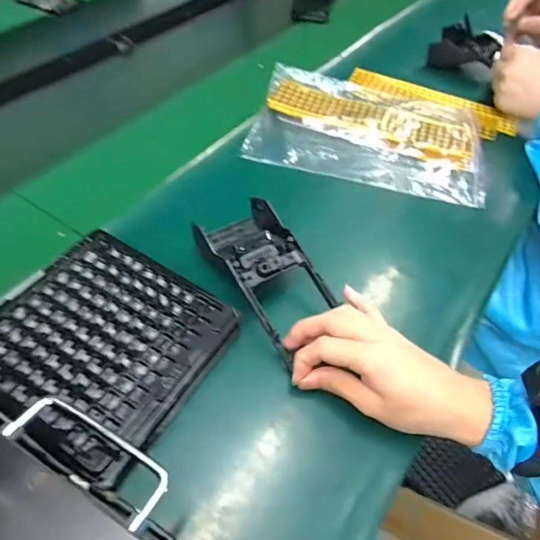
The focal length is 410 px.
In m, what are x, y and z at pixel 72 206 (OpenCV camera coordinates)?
(-0.324, -0.102, 0.691)

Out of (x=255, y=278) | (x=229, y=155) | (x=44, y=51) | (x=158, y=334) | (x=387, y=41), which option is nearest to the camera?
(x=158, y=334)

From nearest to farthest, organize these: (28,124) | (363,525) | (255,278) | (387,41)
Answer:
(363,525)
(255,278)
(28,124)
(387,41)

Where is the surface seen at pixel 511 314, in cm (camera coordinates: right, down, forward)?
(40.6, 7.7, 68.7)

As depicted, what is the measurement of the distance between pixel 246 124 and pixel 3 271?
15.73 inches

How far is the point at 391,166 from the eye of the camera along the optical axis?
52.3 centimetres

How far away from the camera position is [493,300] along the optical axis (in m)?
0.709

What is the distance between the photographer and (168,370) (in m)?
0.306

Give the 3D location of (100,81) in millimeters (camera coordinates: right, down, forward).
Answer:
(-274, -301, 698)

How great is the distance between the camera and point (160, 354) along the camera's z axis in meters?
0.315

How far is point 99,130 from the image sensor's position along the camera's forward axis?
0.709m

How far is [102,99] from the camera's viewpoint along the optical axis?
0.702 m

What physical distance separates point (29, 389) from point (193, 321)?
0.416 feet

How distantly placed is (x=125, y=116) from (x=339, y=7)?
46.8cm

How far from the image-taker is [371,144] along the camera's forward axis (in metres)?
0.542

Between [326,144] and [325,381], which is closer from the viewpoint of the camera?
[325,381]

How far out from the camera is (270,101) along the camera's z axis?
56.6 cm

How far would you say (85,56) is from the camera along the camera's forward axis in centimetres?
67.9

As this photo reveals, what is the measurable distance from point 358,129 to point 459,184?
0.144 m

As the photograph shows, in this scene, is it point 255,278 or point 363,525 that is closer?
point 363,525

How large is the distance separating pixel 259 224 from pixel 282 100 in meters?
0.222

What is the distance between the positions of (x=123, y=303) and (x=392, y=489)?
0.835ft

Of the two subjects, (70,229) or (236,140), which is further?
(70,229)
